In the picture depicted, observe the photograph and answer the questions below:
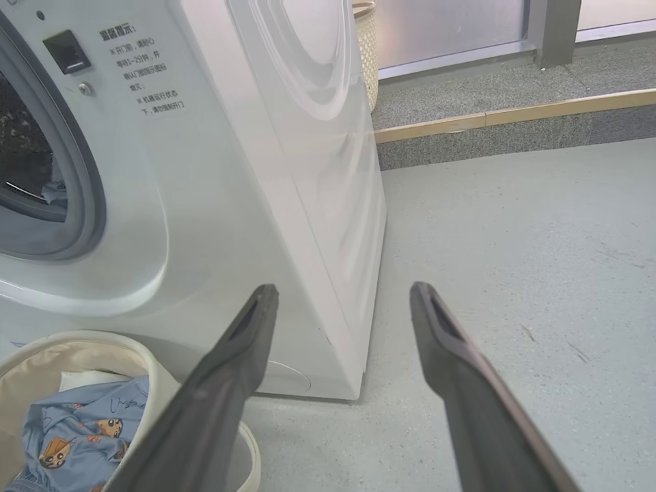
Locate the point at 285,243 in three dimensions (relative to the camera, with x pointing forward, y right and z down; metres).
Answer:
(0.252, -0.031, -0.002)

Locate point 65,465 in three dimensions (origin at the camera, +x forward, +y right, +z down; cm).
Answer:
(37.4, -29.4, 24.7)

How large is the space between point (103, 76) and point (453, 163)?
0.73 m

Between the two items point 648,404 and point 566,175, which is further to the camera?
point 566,175

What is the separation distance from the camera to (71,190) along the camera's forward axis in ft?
0.92

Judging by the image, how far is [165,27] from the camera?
16.1 cm

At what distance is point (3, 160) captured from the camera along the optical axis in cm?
42.3

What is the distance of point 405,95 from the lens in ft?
2.85

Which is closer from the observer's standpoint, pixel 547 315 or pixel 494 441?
pixel 494 441

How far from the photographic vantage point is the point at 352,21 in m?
0.48

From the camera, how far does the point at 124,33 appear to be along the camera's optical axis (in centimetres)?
16.6

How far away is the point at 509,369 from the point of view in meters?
0.43

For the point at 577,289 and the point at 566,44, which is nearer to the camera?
the point at 577,289

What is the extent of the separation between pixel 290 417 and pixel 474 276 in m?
0.36

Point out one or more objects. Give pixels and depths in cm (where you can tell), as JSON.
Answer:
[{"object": "washing machine", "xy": [236, 170], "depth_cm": 21.0}, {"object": "raised step", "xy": [592, 102], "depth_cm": 65.3}, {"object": "woven hamper", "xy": [367, 40]}]

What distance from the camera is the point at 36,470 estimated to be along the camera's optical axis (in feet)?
1.24

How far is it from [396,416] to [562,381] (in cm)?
21.3

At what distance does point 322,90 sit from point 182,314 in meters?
0.27
